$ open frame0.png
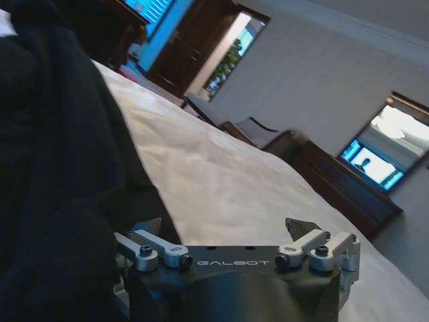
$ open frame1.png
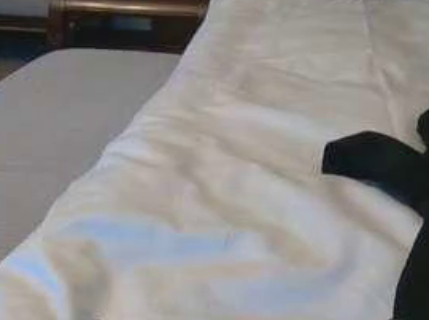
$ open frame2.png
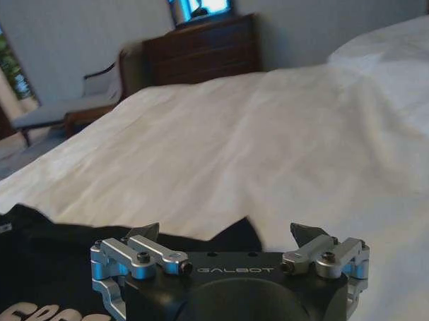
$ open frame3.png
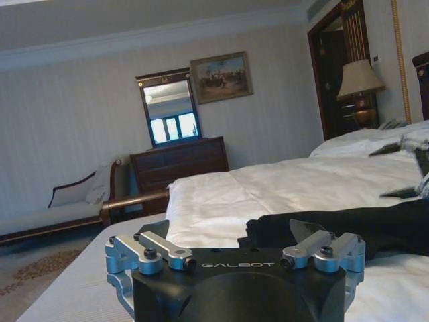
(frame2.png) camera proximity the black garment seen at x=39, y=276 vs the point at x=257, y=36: black garment seen at x=39, y=276
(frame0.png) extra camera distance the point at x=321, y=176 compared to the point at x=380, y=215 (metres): 0.39
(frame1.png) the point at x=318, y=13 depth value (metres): 1.29
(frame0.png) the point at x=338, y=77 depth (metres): 3.44
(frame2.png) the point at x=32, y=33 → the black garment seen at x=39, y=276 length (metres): 4.21
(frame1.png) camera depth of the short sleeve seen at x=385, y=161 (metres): 0.53
